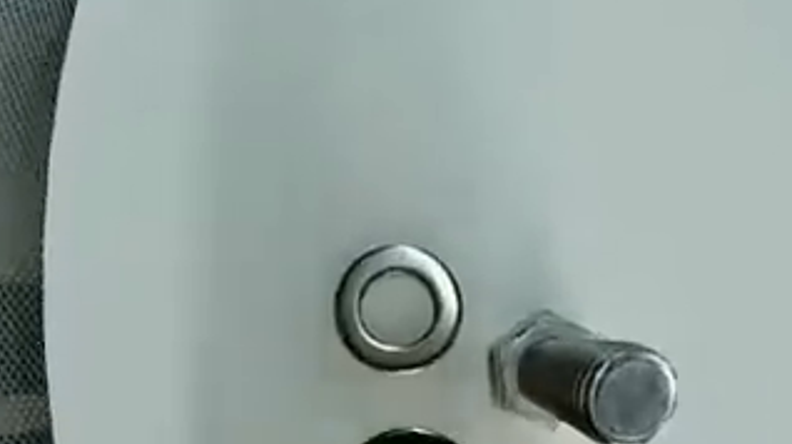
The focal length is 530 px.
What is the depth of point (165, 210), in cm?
16.4
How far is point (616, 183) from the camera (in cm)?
15.9
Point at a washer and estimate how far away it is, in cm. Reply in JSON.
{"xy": [389, 260], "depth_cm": 15.8}
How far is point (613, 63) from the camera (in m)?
0.16
